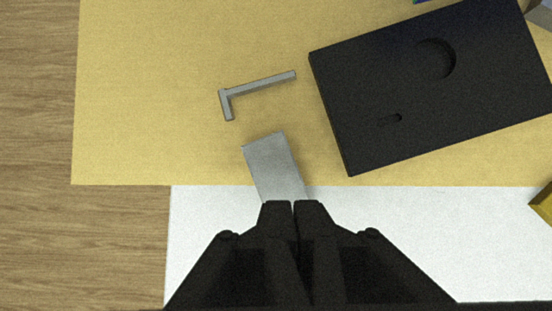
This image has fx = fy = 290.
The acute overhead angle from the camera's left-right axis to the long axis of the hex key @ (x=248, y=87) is 15°.
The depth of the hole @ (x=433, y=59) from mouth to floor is 0.7 cm.
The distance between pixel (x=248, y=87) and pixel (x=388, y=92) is 8.9 cm.
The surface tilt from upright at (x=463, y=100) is 90°.
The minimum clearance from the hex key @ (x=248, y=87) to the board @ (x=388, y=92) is 1.2 cm.
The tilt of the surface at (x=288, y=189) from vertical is 90°.
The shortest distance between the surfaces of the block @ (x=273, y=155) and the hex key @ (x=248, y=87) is 2.1 cm.
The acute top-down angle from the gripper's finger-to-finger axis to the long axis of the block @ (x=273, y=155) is 69°.
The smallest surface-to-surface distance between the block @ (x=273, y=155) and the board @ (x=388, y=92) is 2.9 cm.
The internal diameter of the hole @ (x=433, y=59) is 2.8 cm.
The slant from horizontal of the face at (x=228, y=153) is 0°.
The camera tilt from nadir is 5°.
